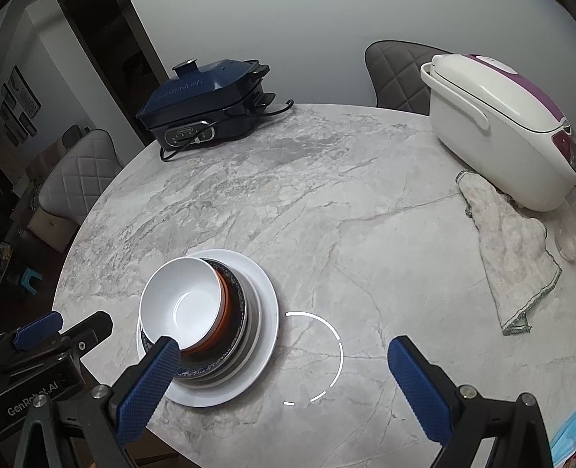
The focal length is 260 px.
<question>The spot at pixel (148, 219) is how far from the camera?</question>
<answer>roughly 49.7 centimetres</answer>
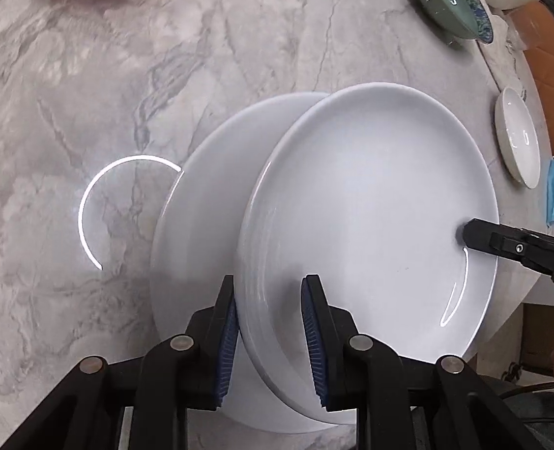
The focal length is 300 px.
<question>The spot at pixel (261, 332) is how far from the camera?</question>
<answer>roughly 11.8 centimetres</answer>
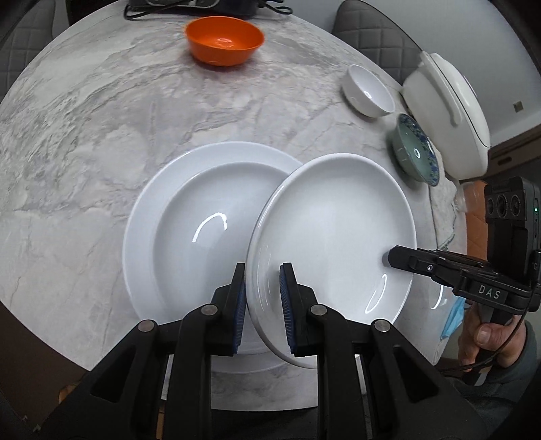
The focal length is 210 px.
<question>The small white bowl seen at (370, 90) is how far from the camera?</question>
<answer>roughly 31.4 centimetres</answer>
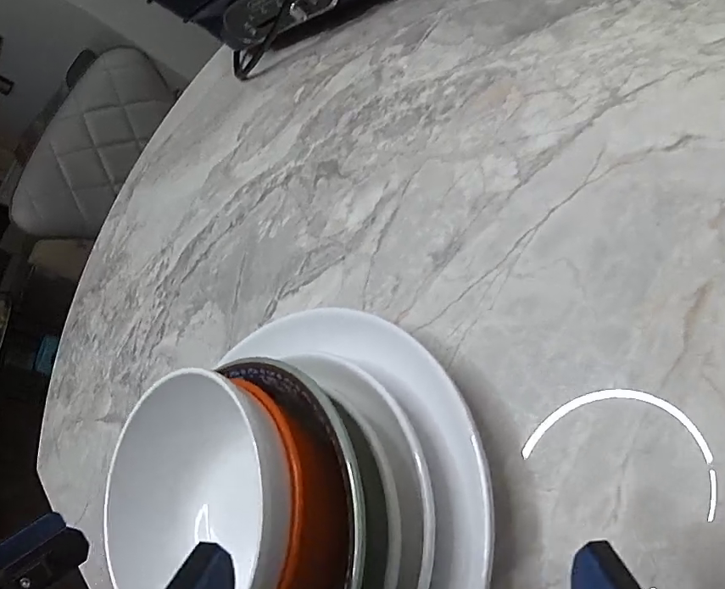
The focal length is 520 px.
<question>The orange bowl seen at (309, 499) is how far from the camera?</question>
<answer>roughly 15.5 centimetres</answer>
